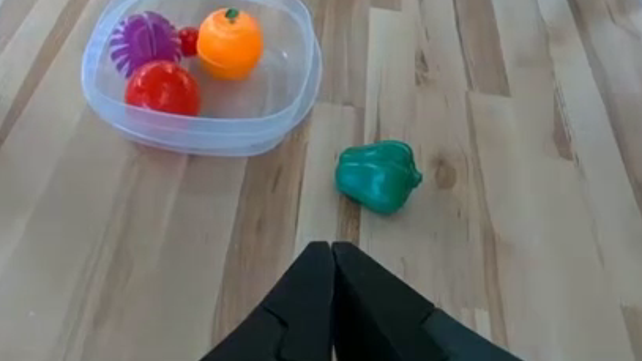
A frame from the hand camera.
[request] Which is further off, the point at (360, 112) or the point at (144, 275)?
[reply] The point at (360, 112)
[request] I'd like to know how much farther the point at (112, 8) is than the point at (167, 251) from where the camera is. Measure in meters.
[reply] 0.11m
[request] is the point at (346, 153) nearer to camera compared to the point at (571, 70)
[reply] Yes
